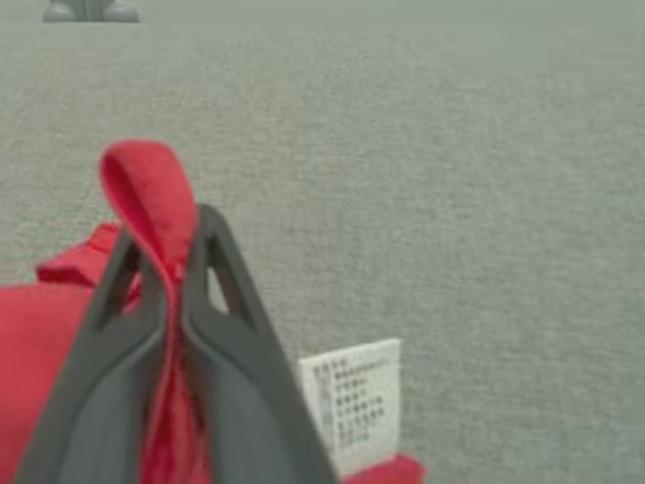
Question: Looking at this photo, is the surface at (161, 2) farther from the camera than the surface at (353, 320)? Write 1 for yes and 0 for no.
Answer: 1

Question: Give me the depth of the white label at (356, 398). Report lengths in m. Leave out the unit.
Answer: 0.167

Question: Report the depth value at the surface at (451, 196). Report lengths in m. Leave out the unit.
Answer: 0.285

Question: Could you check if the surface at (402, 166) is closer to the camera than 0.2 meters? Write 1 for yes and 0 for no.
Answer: 0

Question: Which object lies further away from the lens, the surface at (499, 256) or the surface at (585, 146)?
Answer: surface at (585, 146)

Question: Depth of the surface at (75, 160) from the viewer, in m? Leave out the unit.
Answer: 0.281

